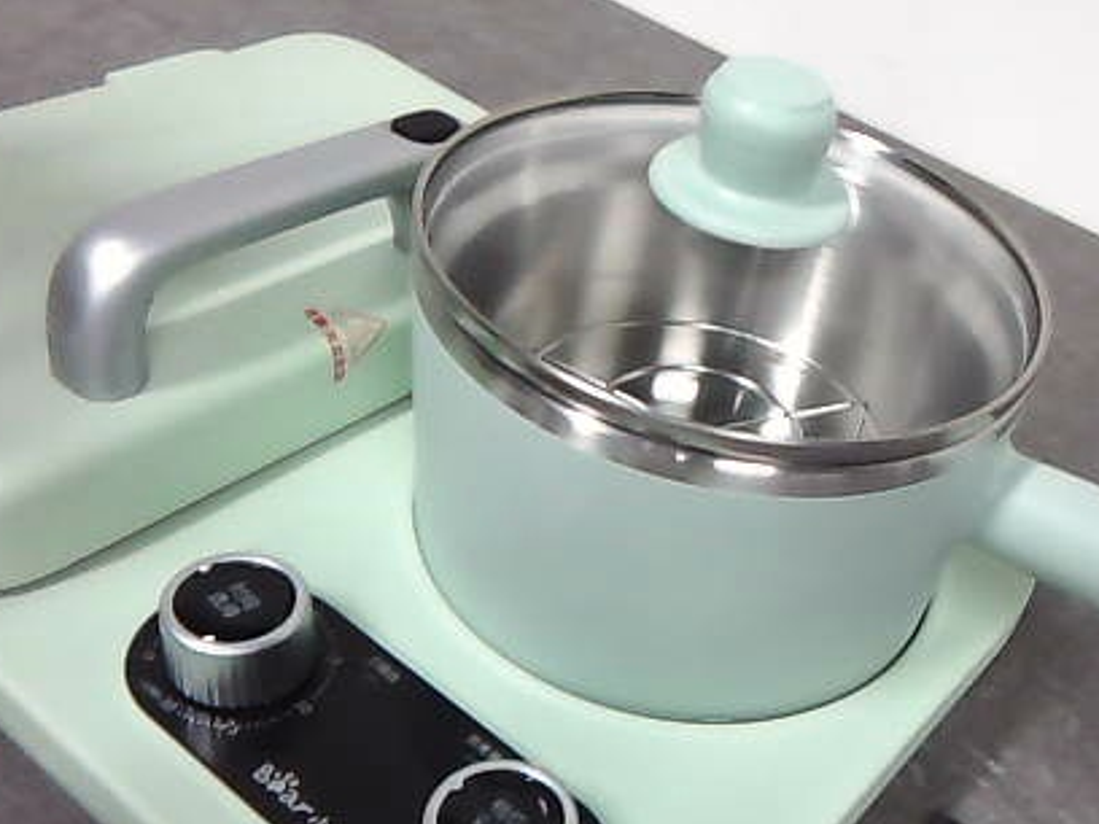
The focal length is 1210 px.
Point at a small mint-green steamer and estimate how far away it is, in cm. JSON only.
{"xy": [731, 354], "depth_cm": 36.2}
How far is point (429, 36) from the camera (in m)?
0.69
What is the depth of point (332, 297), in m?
0.35
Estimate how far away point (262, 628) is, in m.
0.28
